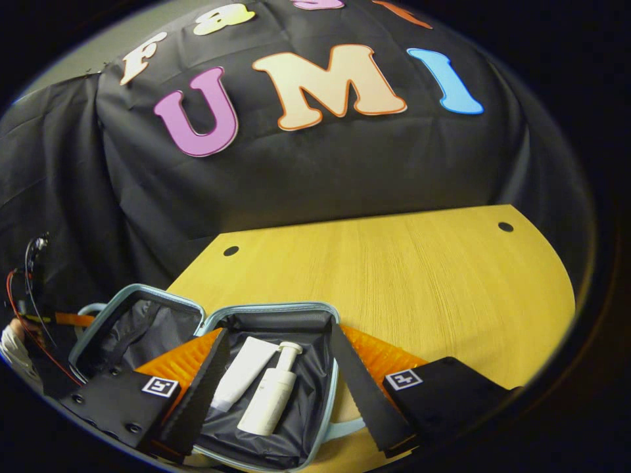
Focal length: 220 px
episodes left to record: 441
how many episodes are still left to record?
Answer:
There are 441 episodes left to record.
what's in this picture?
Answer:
A gripper's two jaws reach over an open case holding a white tube and a white pump bottle on a wooden-looking desk, with a black cloth and colourful letters behind.
I want to know how far the white pump bottle near 267,394 is from the camera. Answer in inches. Answer in a sentence.
Answer:
The scene depth at the white pump bottle near 267,394 is 8.2 in.
Would the point at 242,343 be farther from the viewpoint than the white tube near 244,371?
Answer:
Yep.
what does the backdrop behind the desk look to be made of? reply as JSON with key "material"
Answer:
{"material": "fabric"}
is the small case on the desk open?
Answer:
Yes, the case is lying open.
Which one's further back, the suitcase near 267,315 or the point at 425,119? Answer in a sentence.
Answer:
Between the suitcase near 267,315 and the point at 425,119, the greater distance from the camera belongs to the point at 425,119.
